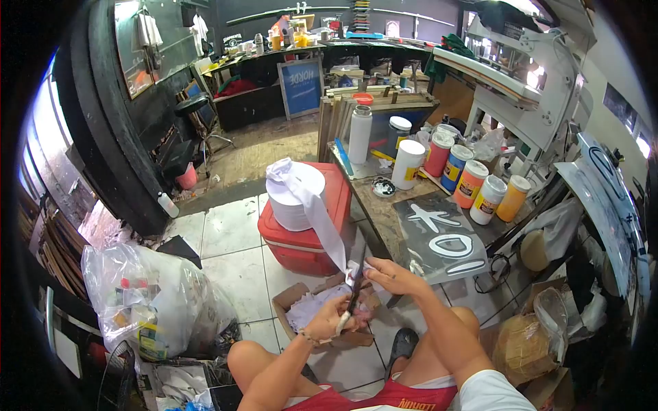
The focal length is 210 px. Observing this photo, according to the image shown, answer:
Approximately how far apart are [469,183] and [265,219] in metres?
0.767

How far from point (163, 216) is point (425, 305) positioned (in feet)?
5.264

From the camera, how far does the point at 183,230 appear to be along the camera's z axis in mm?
1102

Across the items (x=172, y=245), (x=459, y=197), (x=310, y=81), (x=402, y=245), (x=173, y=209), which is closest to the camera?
(x=402, y=245)

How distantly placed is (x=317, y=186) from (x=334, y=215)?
0.158 m

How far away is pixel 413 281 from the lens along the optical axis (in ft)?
1.283

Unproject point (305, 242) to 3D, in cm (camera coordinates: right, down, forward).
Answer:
(-12.5, 12.8, 73.1)

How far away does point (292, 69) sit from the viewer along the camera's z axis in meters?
1.776

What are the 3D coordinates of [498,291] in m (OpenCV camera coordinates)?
(0.823, 0.442, 0.802)

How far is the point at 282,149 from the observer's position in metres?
1.727

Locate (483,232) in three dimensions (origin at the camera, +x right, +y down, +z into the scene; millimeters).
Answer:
(520, 94, 638)

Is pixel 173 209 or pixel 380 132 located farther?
pixel 173 209

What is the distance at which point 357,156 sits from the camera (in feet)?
2.792

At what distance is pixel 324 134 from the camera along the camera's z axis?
1232 mm

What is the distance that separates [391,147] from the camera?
863 mm

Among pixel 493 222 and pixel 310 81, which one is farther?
pixel 310 81

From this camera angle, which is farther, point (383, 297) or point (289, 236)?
point (383, 297)

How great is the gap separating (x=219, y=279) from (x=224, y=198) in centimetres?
59.6

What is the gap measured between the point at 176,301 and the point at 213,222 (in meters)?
0.775

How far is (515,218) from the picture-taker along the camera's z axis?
65.5 centimetres

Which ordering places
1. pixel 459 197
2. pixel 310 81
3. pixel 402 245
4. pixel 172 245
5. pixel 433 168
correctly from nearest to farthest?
pixel 402 245 → pixel 459 197 → pixel 433 168 → pixel 172 245 → pixel 310 81

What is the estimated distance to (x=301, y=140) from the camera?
1780 mm

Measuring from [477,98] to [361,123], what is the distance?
0.666m
